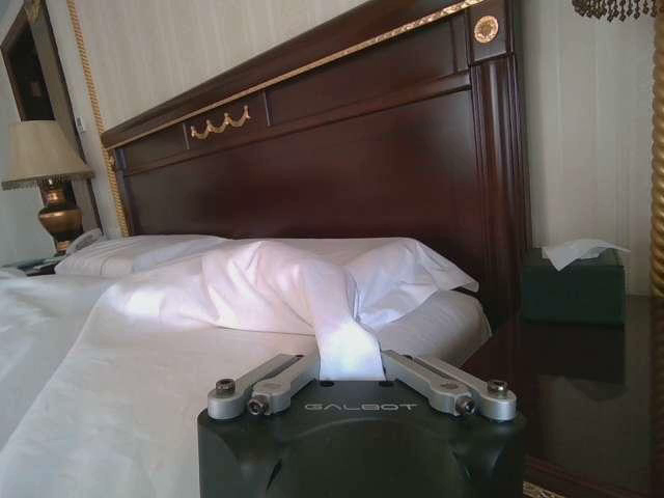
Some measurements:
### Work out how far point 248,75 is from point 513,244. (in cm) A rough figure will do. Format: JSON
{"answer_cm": 86}

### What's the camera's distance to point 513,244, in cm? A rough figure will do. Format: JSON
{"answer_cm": 78}

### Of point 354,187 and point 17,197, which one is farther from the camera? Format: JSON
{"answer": "point 17,197"}

